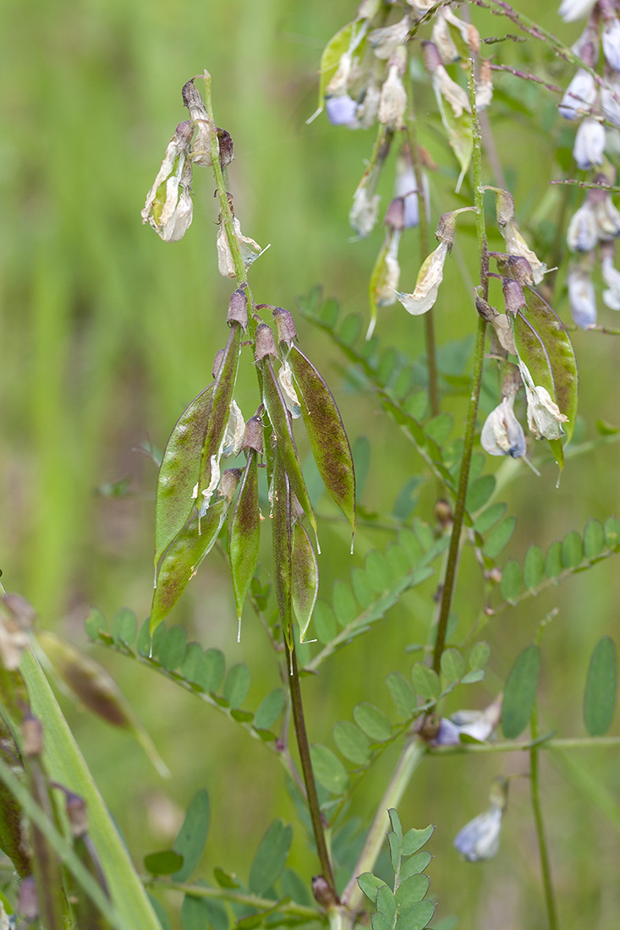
[request] width of the dried flower @ x=172, y=188, in cm? Format: JSON
[reply] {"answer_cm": 0.5}
[request] what length is the dried flower @ x=172, y=188
[cm] Format: JSON
[reply] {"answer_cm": 1.7}
[request] Give an estimate of the overall length of the purple-tinged pod @ x=282, y=545. [cm] Format: JSON
[reply] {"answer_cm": 2.7}
